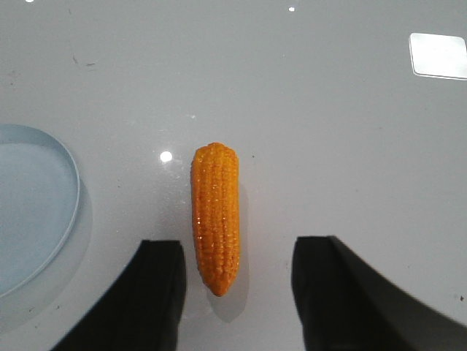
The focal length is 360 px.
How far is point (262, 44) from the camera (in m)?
0.46
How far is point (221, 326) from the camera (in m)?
0.30
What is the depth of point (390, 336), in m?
0.07
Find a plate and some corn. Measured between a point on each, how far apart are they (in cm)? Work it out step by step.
Plate: pixel (39, 178), depth ≈ 36.8 cm
Corn: pixel (214, 166), depth ≈ 32.6 cm
Offset across the image ≈ 18.0 cm
Depth offset = 36.8 - 32.6 = 4.2 cm
Straight-line distance = √(offset across the image² + depth offset²) = √(18.0² + 4.2²) = 18.5 cm
